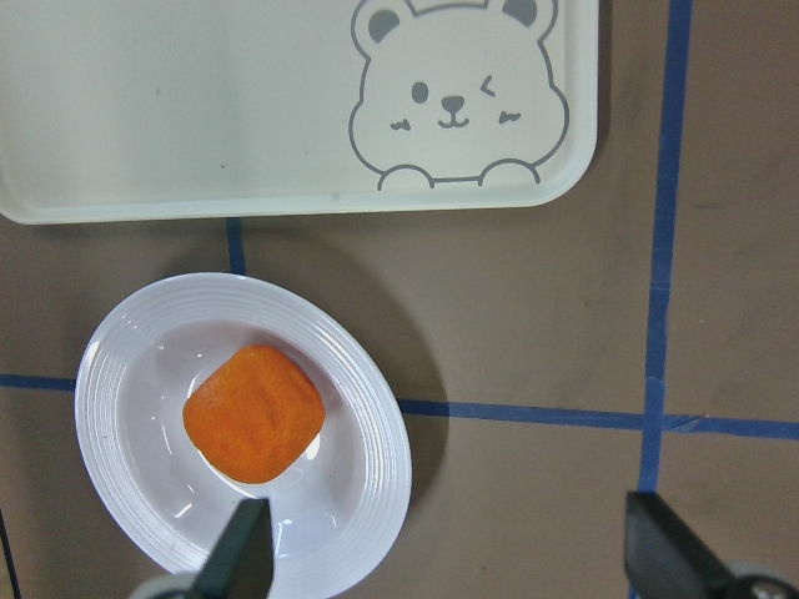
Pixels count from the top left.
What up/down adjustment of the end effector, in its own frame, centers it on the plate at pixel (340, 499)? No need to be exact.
down 4 inches

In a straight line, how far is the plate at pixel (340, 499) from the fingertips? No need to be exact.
9 inches

